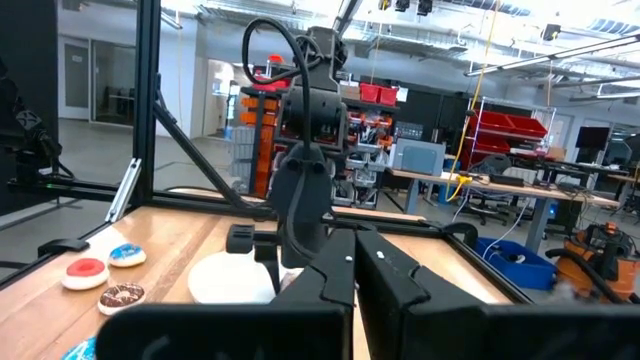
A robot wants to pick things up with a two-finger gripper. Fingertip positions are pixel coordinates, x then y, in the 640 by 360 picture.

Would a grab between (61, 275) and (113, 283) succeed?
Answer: Yes

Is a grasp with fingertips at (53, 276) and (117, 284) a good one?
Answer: Yes

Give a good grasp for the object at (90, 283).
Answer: [[52, 284], [117, 274]]

